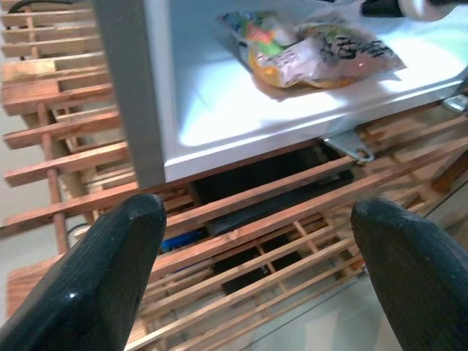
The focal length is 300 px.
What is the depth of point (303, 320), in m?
0.783
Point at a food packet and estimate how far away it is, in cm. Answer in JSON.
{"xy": [314, 54], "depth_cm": 25.6}
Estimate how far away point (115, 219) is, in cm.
7.4
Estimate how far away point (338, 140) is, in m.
0.293
